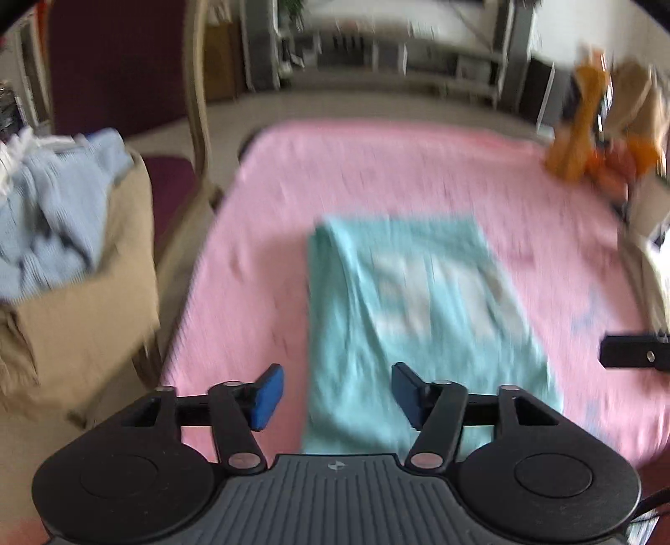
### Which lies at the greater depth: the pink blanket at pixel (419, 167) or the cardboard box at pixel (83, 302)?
pink blanket

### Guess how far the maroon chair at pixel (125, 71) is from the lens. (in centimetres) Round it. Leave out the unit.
32

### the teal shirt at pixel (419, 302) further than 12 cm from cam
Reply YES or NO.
YES

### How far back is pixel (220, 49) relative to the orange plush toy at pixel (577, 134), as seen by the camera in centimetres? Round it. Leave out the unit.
110

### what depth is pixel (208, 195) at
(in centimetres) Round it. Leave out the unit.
40

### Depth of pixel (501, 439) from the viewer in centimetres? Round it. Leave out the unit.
6

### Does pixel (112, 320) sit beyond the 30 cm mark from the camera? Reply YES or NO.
NO

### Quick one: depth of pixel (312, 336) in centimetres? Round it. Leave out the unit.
25

